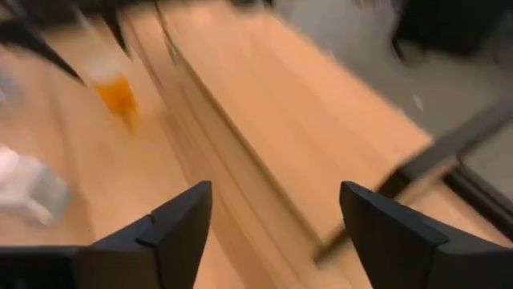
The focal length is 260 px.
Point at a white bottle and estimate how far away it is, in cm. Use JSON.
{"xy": [34, 193], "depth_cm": 25.1}
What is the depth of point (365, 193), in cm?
9.2
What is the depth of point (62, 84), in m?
0.407
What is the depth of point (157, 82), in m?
0.419
